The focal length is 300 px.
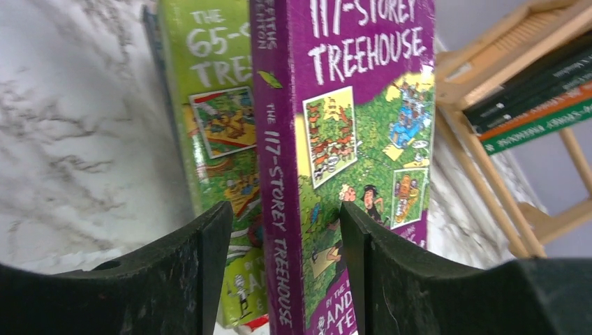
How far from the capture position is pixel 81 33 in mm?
221

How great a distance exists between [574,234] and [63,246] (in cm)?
88.9

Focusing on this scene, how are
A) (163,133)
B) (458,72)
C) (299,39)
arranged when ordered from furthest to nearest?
(458,72) → (163,133) → (299,39)

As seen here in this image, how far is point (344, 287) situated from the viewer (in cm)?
15.7

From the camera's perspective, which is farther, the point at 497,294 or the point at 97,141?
the point at 97,141

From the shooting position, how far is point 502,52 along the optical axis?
344 millimetres

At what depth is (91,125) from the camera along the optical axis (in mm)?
215

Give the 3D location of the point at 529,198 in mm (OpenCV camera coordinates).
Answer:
(501, 63, 648)

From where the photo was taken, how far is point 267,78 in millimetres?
118

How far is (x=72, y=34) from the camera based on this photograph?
0.713 feet

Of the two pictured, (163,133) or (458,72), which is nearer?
(163,133)

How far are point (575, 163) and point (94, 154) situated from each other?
25.04 inches

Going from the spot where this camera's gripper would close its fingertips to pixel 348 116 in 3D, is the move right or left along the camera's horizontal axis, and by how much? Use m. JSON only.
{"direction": "right", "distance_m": 0.031}

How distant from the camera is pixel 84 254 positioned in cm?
20.0

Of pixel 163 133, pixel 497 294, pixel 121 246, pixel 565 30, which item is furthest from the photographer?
pixel 565 30

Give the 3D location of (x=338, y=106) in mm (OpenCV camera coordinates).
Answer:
(18, -28, 136)

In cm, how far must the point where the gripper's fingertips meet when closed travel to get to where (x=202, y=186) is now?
4.9

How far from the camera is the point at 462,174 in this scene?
0.499 meters

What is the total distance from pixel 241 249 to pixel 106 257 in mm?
108

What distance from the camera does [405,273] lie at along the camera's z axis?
62 millimetres

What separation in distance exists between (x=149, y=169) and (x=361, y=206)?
0.166 metres

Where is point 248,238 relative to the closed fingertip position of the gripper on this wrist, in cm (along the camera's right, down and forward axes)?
(-2.1, 2.1, 2.4)

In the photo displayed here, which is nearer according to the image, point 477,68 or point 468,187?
point 477,68

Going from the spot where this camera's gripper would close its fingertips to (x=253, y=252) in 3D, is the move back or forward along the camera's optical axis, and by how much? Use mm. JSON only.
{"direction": "forward", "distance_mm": 24}

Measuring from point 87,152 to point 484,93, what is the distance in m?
0.350

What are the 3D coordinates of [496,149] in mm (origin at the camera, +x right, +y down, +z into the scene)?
(245, -25, 370)

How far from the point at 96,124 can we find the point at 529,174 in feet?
2.565
